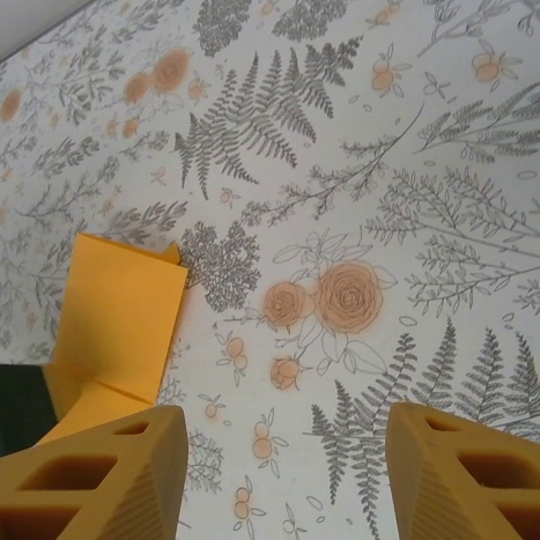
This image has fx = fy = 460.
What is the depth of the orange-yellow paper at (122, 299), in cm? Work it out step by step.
Real size ≈ 10.0 cm
Edge pixels: (105, 384), (133, 248)
Apparent size = √((133 - 105)² + (384 - 248)²) = 139 px
Depth = focal length × real size / apparent size = 460 × 10.0 / 139 = 33.1 cm
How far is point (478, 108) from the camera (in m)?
0.23
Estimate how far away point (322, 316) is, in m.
0.26
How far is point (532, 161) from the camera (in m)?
0.21
